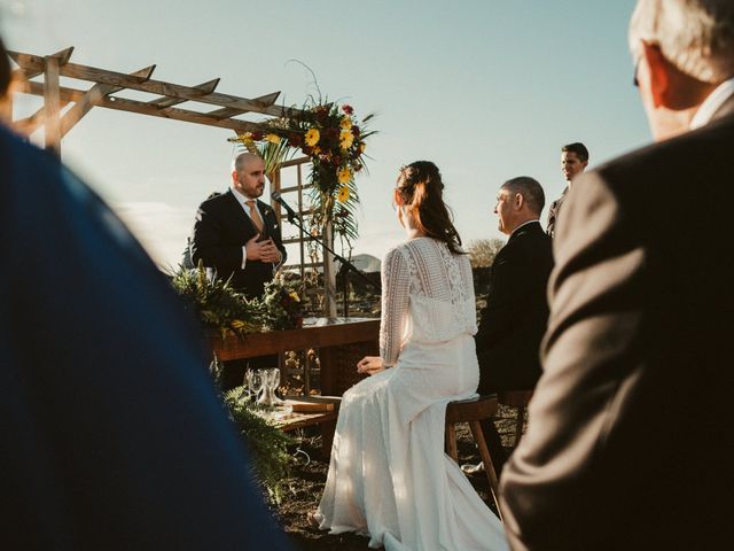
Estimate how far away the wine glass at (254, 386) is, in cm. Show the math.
Edges: (256, 369), (256, 400)
True size ≈ 20.2 cm
Size in the image = 400 - 369 = 31 px
Focal length ≈ 730 px
Distance from the camera = focal length · true size / size in the image = 730 · 20.2 / 31 = 475.7 cm
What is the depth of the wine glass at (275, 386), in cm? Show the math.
Edges: (273, 368), (276, 404)
True size ≈ 23.8 cm
Size in the image = √((276 - 273)² + (404 - 368)²) = 36 px
Distance from the camera = focal length · true size / size in the image = 730 · 23.8 / 36 = 482.6 cm
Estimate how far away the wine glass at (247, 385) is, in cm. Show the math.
Edges: (247, 368), (248, 398)
True size ≈ 19.8 cm
Size in the image = √((248 - 247)² + (398 - 368)²) = 30 px
Distance from the camera = focal length · true size / size in the image = 730 · 19.8 / 30 = 481.8 cm
